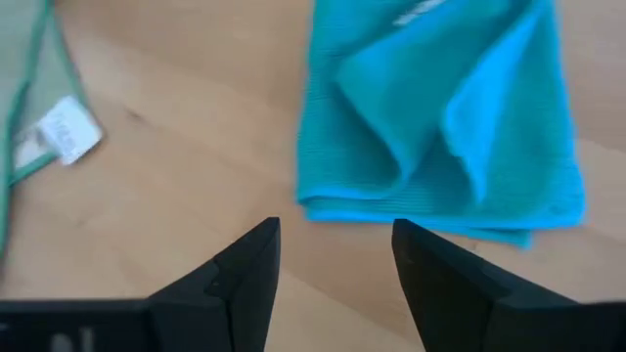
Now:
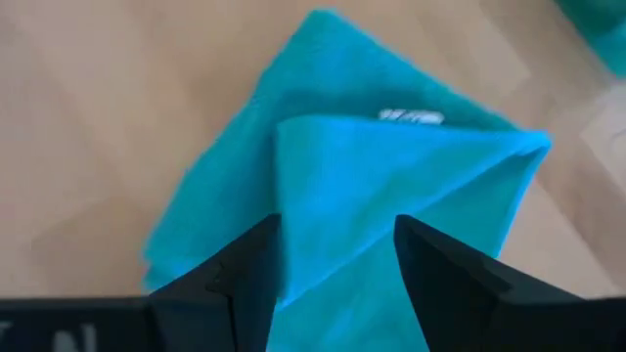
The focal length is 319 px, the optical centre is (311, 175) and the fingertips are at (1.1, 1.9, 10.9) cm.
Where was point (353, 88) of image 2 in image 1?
[366, 24]
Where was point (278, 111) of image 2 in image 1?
[331, 70]
